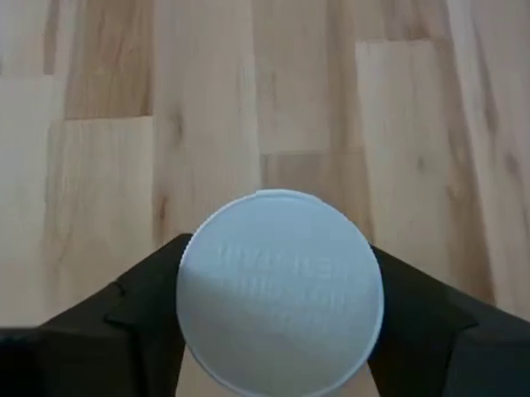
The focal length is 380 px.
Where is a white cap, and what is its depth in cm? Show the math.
Pixel: (281, 292)
Endpoints: (177, 292), (382, 292)
Apparent size = 382 − 177 = 205 px
Physical size ≈ 4.3 cm
Depth = focal length × physical size ÷ apparent size = 380 × 4.3 ÷ 205 = 8.0 cm
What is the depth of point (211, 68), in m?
0.163
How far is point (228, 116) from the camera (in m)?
0.158
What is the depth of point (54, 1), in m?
0.172
